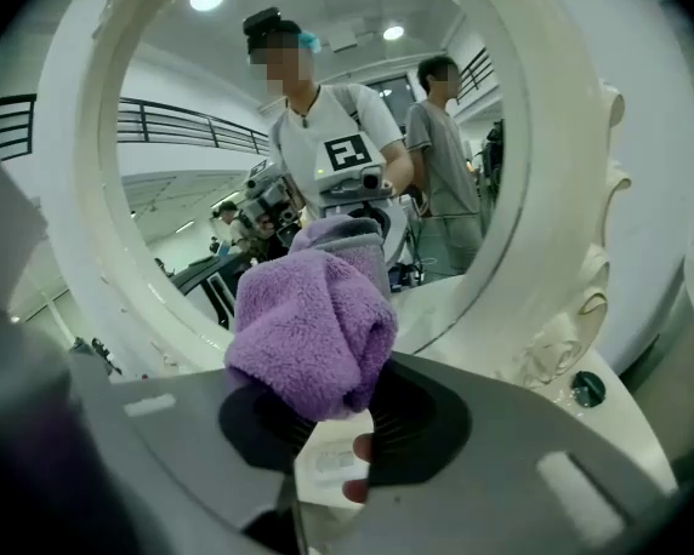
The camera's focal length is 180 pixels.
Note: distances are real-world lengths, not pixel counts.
[INFO] distance between the spot at pixel x=261, y=108 and the spot at pixel x=337, y=371: 671.2 cm
[INFO] depth of the spot at pixel x=386, y=189: 20.8 cm
[INFO] the spot at pixel x=442, y=376 compared to the spot at pixel x=214, y=273, nearer: the spot at pixel x=442, y=376
[INFO] camera distance the spot at pixel x=261, y=108 minus the spot at pixel x=337, y=371: 375.5 cm
[INFO] camera-to-spot at pixel x=303, y=316 distance: 7.1 cm
[INFO] depth reading for the spot at pixel x=299, y=404: 6.7 cm
